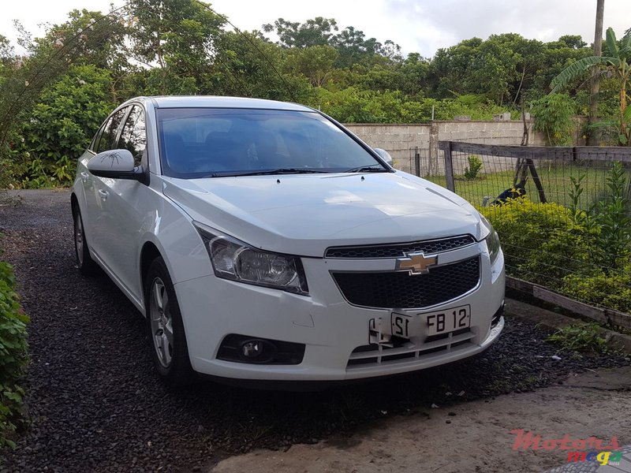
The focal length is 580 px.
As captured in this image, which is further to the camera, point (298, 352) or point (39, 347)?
point (39, 347)

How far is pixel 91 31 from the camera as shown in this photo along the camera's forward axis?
11430 mm

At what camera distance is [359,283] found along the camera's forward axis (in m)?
2.74

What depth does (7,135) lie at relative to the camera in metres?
8.26

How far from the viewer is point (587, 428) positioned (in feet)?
9.54

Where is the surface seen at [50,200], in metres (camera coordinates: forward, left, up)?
(11.07, 5.07, 0.69)

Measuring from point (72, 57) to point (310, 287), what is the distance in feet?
33.3

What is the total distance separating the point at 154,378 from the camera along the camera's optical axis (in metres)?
3.55

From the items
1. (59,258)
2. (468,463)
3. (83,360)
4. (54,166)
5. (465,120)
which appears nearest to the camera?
(468,463)

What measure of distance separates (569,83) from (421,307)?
92.7 feet

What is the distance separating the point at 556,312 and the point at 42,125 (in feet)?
39.7

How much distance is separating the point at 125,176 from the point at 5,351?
4.06 ft

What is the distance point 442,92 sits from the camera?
107ft

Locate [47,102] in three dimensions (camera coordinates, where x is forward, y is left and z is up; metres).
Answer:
(13.39, 6.19, 3.11)

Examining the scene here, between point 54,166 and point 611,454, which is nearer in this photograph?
point 611,454

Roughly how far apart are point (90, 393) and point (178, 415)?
625 millimetres

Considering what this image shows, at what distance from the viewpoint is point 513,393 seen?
3.36 meters

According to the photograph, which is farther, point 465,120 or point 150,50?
point 465,120

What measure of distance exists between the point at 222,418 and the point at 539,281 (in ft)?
10.2

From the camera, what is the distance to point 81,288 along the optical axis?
5.37 m

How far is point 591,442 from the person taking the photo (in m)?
2.76

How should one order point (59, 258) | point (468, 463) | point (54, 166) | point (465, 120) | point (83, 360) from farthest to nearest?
1. point (465, 120)
2. point (54, 166)
3. point (59, 258)
4. point (83, 360)
5. point (468, 463)

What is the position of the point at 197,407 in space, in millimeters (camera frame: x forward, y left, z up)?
(3160, 643, -936)
